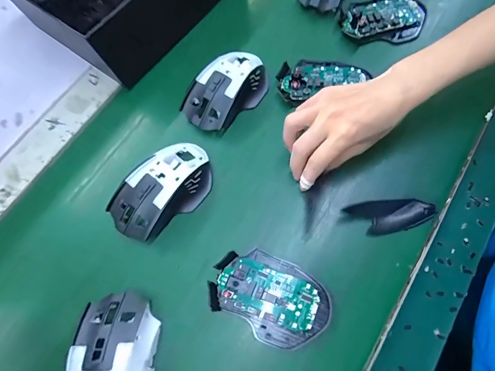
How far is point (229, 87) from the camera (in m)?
0.365
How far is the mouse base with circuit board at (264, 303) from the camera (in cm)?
31.8
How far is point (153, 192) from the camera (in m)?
0.325
